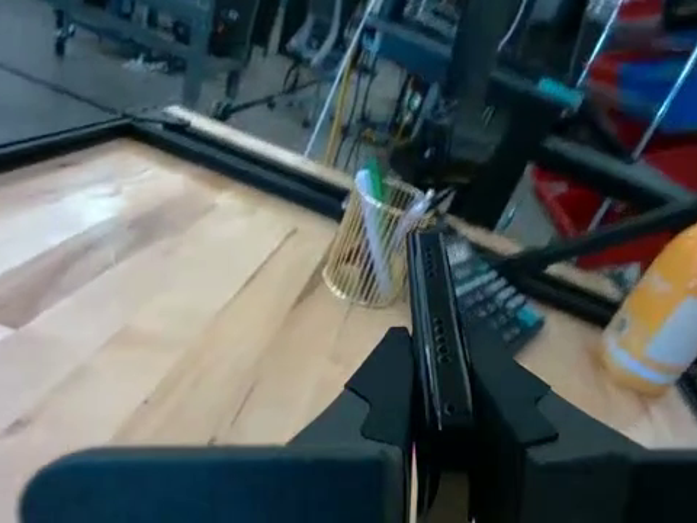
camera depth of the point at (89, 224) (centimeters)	44
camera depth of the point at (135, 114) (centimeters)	65
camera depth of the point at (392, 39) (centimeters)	103
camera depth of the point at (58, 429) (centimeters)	27
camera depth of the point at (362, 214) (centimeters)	45
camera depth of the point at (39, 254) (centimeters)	39
